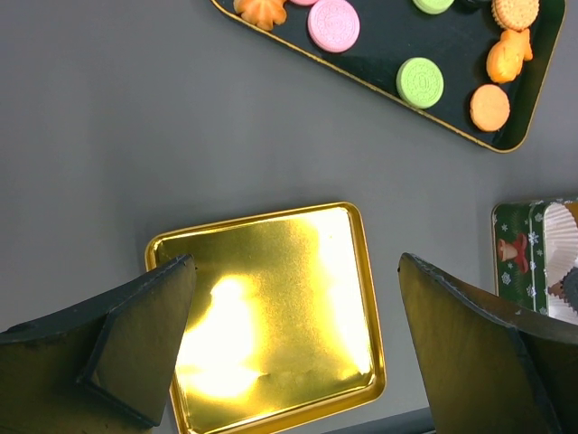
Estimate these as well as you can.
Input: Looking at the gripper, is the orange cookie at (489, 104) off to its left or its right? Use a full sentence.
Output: With respect to the fingers, the orange cookie at (489, 104) is located on the right.
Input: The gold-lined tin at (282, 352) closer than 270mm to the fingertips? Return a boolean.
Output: True
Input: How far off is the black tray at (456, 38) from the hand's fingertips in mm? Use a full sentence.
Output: The gap from the gripper tips to the black tray is around 300mm.
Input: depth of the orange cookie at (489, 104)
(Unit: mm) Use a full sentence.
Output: In this image, the depth of the orange cookie at (489, 104) is roughly 329mm.
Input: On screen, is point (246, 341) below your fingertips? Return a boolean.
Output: True.
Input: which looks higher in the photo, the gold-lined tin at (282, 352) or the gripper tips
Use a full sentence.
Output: In the photo, the gripper tips appear higher than the gold-lined tin at (282, 352).
